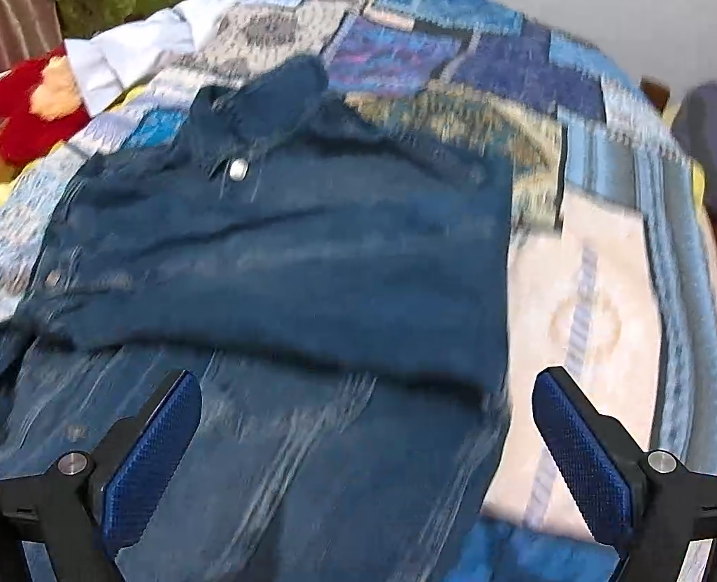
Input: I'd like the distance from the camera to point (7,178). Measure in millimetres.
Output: 546 millimetres.
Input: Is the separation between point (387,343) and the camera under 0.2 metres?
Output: No.
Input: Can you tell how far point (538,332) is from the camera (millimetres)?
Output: 278 millimetres.
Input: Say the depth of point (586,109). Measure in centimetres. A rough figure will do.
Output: 44 centimetres.
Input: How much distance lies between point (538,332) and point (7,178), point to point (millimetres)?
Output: 816 millimetres.
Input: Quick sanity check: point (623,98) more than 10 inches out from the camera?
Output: Yes.
